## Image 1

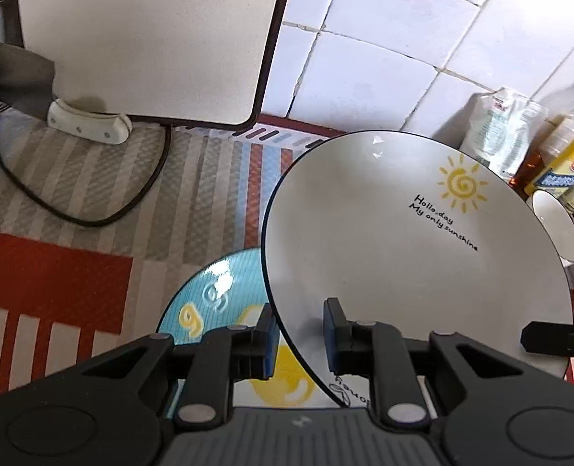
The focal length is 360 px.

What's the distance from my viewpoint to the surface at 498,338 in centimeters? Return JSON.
{"result_cm": 17.6}
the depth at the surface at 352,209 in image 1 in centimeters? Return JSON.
{"result_cm": 20.1}
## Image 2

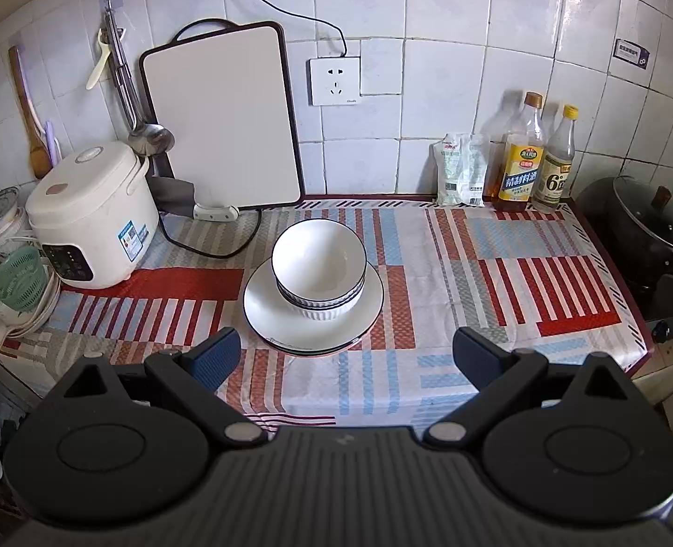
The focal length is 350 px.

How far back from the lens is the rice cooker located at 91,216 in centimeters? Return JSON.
{"result_cm": 46.5}
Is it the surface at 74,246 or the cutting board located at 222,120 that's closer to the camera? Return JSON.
{"result": "surface at 74,246"}
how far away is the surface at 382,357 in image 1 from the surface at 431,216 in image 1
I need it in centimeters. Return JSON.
{"result_cm": 15.9}
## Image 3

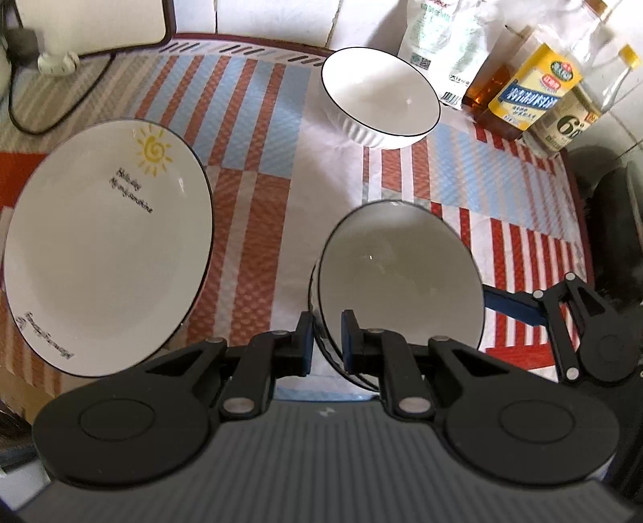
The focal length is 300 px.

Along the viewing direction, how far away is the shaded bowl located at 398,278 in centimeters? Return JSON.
{"result_cm": 16.8}
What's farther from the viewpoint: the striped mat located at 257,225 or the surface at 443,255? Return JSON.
{"result": "striped mat located at 257,225"}
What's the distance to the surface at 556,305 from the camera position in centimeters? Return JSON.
{"result_cm": 13.5}
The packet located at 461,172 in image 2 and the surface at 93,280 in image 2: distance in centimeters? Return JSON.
{"result_cm": 74.1}
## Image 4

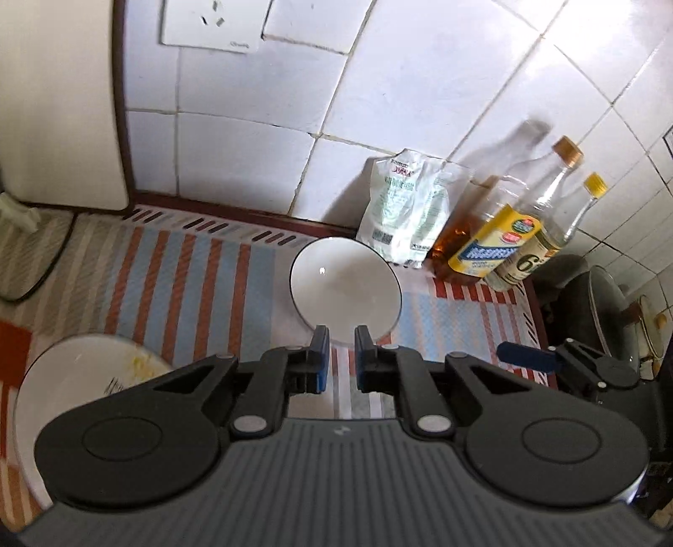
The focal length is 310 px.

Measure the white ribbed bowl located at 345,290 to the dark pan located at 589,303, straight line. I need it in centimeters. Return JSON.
{"result_cm": 41.9}
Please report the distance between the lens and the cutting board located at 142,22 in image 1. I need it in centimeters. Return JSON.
{"result_cm": 27.1}
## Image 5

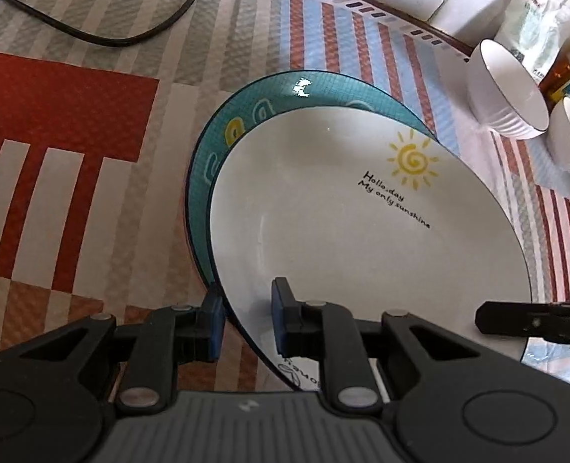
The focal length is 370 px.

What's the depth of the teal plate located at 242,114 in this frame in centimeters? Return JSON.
{"result_cm": 19.8}
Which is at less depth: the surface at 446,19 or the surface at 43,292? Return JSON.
{"result": "surface at 43,292"}
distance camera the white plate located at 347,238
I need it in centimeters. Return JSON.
{"result_cm": 20.2}
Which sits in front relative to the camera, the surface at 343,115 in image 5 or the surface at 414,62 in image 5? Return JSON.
{"result": "surface at 343,115 in image 5"}
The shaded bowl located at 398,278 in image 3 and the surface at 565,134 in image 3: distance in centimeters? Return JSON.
{"result_cm": 37.4}
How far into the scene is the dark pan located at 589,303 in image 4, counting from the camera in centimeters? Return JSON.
{"result_cm": 40.1}
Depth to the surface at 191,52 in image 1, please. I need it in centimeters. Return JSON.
{"result_cm": 30.3}
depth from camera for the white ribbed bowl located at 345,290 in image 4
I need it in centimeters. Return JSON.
{"result_cm": 34.7}
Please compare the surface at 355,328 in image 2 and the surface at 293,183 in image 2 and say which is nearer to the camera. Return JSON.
{"result": "surface at 355,328 in image 2"}
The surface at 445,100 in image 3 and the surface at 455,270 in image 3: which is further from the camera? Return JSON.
{"result": "surface at 445,100 in image 3"}
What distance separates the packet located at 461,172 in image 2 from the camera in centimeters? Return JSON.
{"result_cm": 65.0}
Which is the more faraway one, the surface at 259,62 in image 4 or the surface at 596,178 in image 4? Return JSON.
{"result": "surface at 596,178 in image 4"}
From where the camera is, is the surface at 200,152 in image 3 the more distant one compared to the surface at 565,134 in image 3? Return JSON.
{"result": false}
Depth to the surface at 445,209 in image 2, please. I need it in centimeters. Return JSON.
{"result_cm": 69.3}
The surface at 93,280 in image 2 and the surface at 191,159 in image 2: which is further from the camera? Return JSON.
{"result": "surface at 191,159 in image 2"}
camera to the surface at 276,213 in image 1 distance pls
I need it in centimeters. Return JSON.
{"result_cm": 17.1}
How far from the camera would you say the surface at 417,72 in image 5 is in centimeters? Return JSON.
{"result_cm": 34.9}
